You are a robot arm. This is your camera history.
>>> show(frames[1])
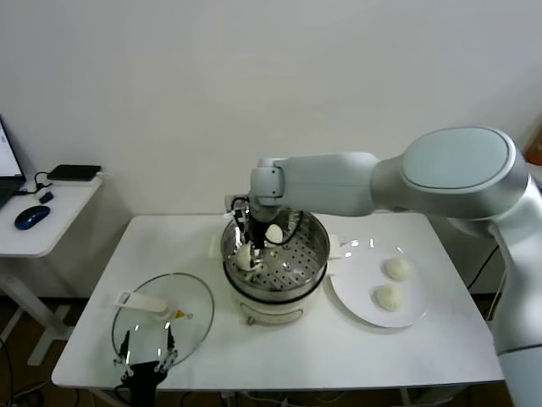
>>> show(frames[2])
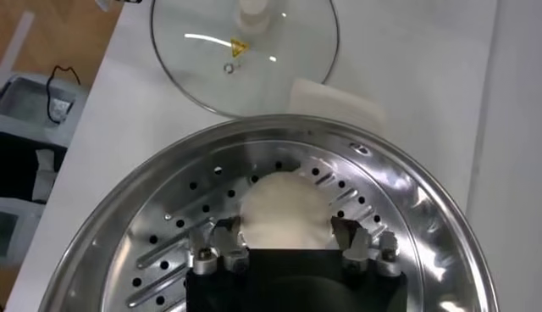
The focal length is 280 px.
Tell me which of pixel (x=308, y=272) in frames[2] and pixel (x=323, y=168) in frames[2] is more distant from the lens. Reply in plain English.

Pixel (x=323, y=168) in frames[2], it's more distant.

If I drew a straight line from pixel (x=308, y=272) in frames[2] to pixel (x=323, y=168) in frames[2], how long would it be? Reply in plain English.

I'd say 13.8 cm.

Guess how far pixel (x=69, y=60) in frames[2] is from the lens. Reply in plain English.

I'd say 111.7 cm.

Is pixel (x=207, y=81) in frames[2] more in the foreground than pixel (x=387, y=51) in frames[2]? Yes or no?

Yes

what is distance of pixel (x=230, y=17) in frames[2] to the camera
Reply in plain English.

42.7 cm from the camera.

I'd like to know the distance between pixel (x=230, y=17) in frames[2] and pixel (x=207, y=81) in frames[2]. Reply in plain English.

roughly 11.0 cm

